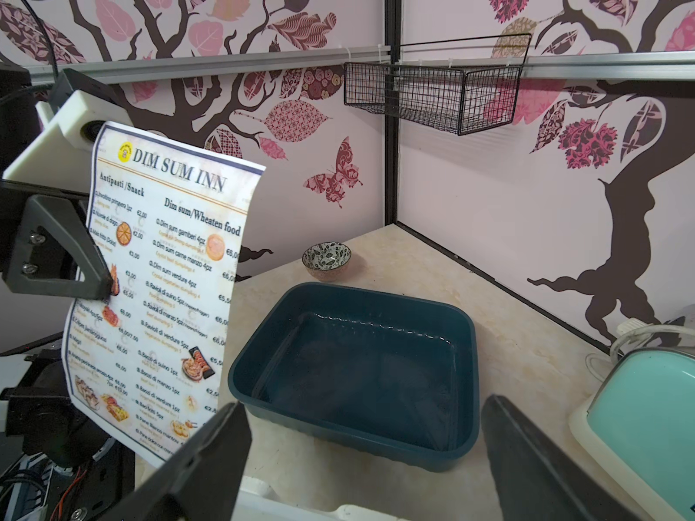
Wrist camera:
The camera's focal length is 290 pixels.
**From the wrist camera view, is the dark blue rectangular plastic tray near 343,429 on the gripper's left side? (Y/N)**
Y.

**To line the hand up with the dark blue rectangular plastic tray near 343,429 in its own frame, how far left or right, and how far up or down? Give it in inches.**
Left 1 in / down 10 in.

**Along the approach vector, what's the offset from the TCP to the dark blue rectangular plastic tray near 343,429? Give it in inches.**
7 in.

